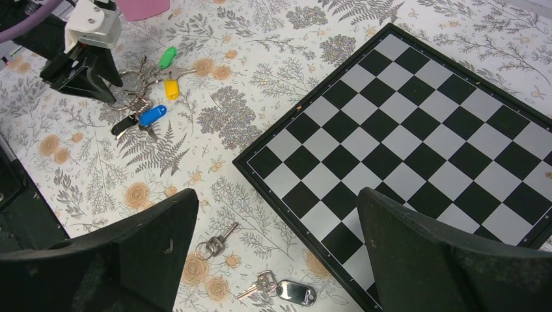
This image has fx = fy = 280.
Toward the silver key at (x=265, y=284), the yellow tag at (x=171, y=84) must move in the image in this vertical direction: down.
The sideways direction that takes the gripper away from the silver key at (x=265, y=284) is right.
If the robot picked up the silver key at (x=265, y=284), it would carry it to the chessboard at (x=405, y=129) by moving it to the right in the frame.
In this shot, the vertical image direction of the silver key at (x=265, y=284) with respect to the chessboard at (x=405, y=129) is down.
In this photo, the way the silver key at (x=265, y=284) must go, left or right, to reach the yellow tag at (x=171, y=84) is left.
